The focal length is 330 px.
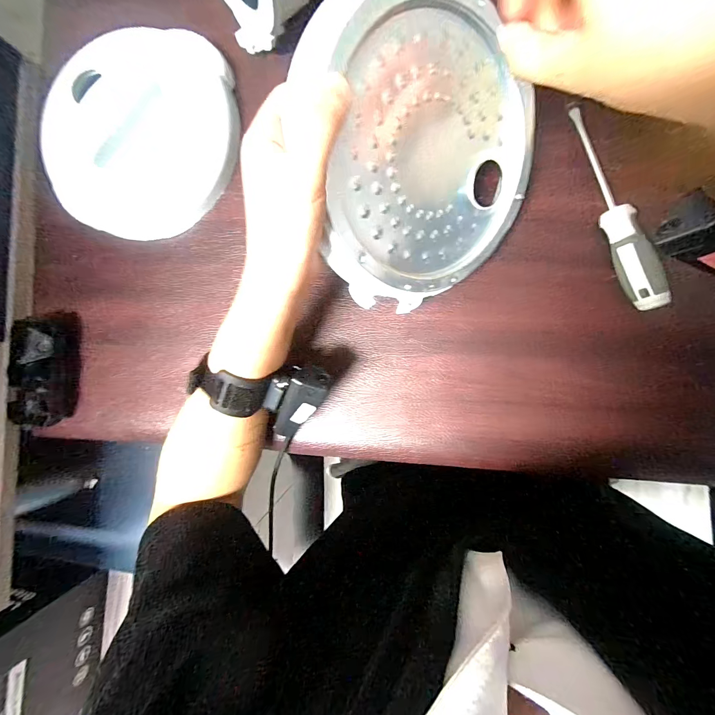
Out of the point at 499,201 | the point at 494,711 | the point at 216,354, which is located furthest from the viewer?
the point at 499,201

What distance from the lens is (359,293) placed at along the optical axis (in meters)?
0.258

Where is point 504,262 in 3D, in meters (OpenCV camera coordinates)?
(0.136, -0.088, 0.304)

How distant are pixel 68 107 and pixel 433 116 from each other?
362mm

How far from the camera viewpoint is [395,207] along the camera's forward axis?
236mm

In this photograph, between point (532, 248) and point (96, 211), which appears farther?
point (96, 211)

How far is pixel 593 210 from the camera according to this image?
0.287m

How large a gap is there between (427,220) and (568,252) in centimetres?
14.2

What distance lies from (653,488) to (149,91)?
0.676 meters

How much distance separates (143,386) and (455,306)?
0.331 metres

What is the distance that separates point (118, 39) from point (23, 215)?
210 millimetres

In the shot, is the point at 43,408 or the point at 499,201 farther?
the point at 43,408

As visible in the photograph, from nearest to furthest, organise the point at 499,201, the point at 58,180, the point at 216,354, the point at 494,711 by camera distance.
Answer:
the point at 494,711, the point at 216,354, the point at 499,201, the point at 58,180

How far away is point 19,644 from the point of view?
378mm

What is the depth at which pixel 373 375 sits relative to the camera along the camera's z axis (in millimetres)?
319

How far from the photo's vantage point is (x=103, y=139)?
1.075 feet

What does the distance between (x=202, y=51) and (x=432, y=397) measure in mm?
412

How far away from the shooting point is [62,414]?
344mm

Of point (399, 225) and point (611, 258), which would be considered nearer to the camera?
point (399, 225)

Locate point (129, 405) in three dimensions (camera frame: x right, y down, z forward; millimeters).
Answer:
(-242, 51, 348)

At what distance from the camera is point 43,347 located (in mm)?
344

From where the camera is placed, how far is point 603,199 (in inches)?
11.16

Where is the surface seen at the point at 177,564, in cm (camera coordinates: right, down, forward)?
(-13.8, 15.8, 25.1)
